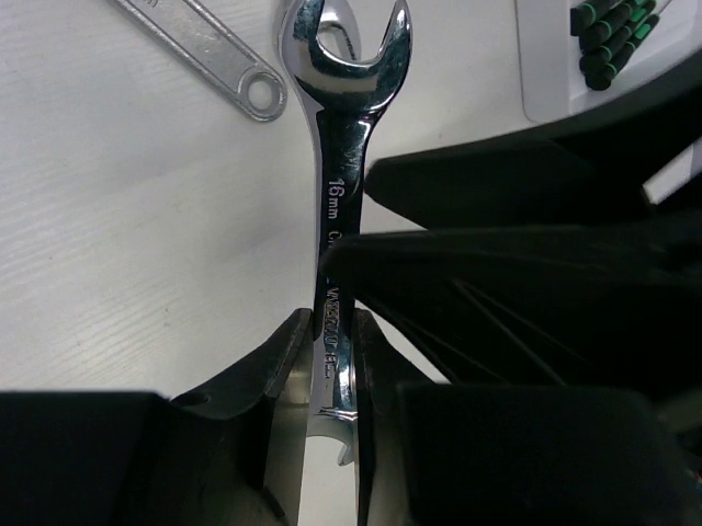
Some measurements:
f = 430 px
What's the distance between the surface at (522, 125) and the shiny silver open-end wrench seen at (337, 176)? 10.3 in
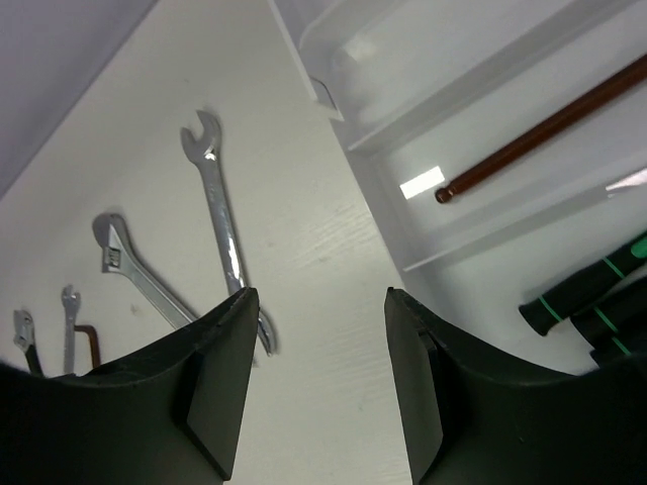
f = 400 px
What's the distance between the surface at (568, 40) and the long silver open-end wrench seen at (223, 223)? 10.6 in
